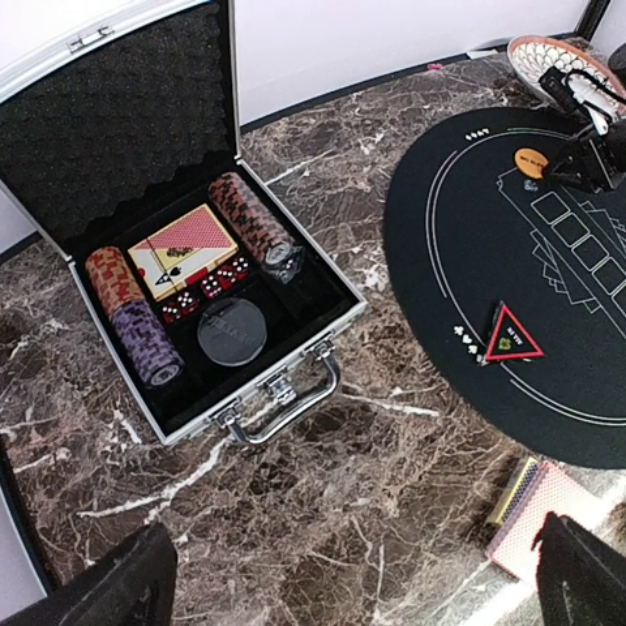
| the silver case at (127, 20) in-plane TCP correction | 0.140 m left; 0.168 m up |
| claw tip to the red-edged triangle marker distance | 0.343 m |
